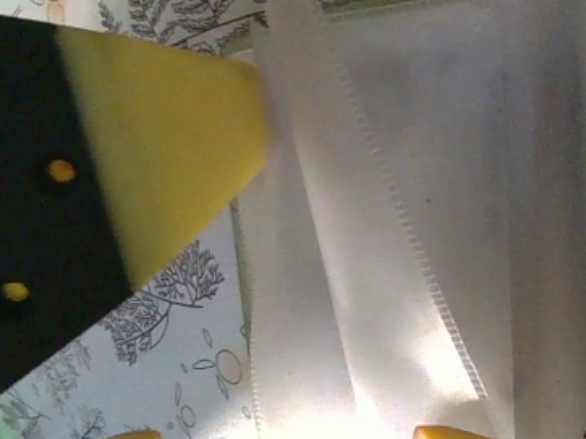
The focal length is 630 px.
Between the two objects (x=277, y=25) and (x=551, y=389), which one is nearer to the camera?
(x=551, y=389)

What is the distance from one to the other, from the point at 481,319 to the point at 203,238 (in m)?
0.075

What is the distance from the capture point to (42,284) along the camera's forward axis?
0.080 m

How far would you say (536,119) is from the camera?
0.097m

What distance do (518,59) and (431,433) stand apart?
0.057 meters

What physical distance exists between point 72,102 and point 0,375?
1.41 inches

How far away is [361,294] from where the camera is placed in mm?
119

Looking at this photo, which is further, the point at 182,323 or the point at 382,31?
the point at 182,323

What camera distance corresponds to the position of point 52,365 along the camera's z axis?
0.221 meters

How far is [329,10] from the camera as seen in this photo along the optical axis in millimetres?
120

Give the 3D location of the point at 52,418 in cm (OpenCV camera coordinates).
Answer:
(-8.7, 7.2, 22.7)

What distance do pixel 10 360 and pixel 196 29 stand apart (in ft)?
0.302

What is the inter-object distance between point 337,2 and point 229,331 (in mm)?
81

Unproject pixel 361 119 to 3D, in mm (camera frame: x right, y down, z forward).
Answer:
(12, -18, 114)

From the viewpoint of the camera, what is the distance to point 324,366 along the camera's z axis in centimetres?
13.4

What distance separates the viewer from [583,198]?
9.6 centimetres

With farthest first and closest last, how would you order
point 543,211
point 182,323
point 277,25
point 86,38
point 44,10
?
point 44,10 > point 182,323 > point 277,25 > point 543,211 > point 86,38

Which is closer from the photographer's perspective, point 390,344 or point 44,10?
point 390,344

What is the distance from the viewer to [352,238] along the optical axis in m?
0.117

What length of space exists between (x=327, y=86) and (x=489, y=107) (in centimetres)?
3.0

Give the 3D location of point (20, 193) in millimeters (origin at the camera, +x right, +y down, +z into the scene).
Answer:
(-34, -3, 77)

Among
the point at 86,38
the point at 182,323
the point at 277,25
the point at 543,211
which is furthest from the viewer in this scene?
the point at 182,323

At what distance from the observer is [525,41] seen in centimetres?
9.7
